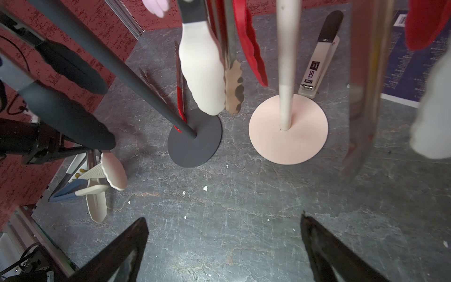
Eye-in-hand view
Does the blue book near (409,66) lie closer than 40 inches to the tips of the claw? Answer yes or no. Yes.
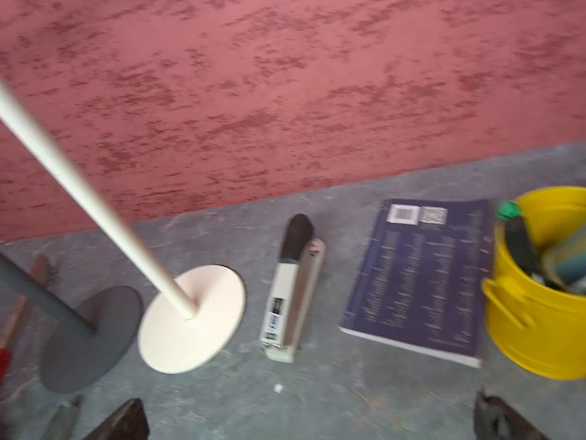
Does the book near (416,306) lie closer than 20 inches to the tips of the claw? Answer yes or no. Yes.
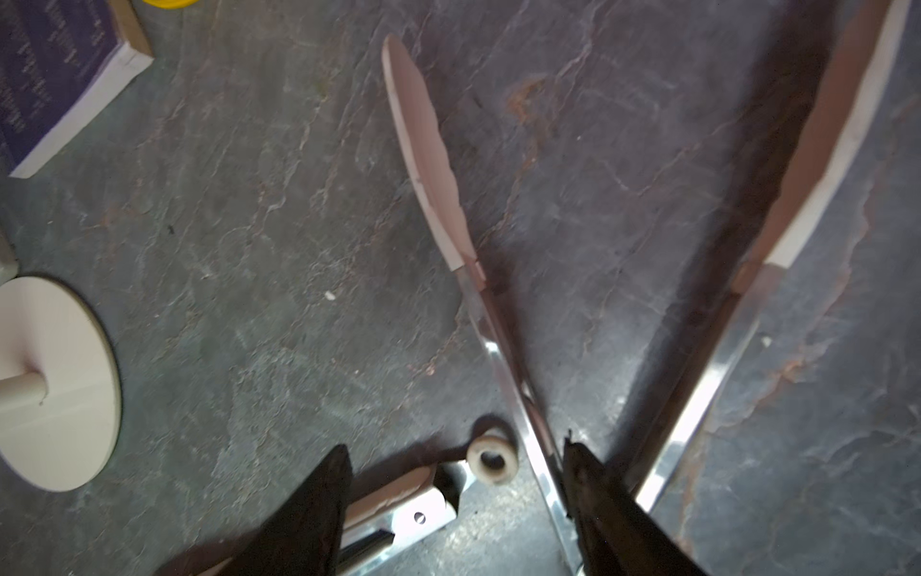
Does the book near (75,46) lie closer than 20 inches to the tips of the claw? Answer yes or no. Yes.
